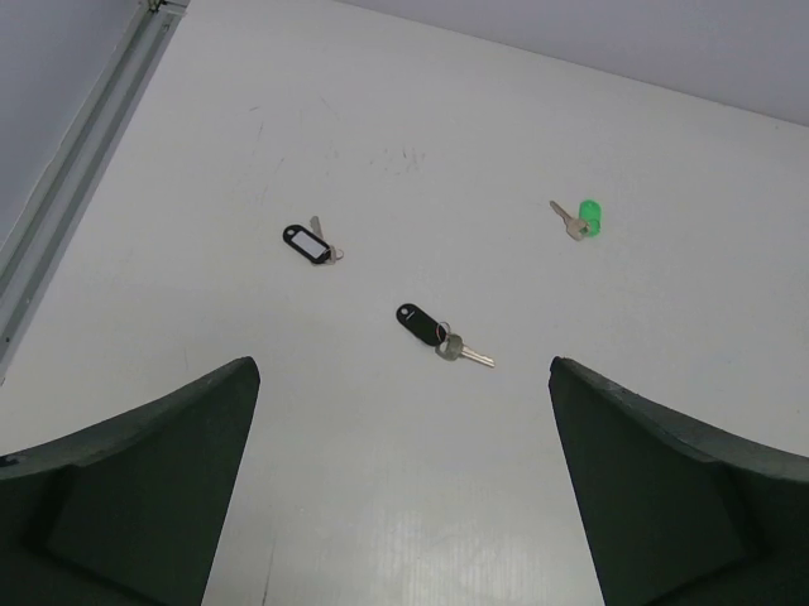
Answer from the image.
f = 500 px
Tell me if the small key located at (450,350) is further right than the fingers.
yes
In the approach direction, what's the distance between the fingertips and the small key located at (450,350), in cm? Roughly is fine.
16
